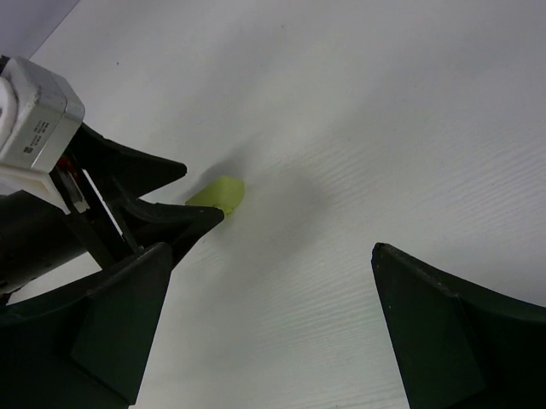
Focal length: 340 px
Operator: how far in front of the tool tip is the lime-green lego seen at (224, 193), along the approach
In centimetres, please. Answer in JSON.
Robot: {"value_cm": 11.5}
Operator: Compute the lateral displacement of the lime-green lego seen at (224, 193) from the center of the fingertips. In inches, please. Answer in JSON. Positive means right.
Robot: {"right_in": -1.6}
